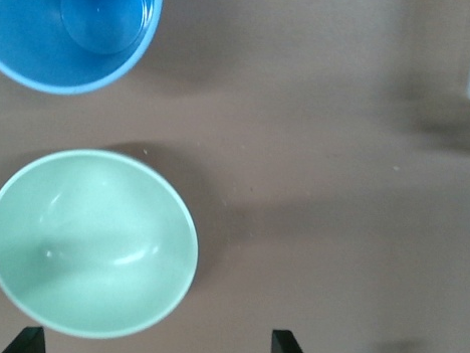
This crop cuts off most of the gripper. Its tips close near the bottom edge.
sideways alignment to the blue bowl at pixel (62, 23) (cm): left by 7
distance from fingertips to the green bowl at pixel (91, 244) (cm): 15
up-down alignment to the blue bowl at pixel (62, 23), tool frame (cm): up by 16
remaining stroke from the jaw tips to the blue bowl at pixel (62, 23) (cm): 10
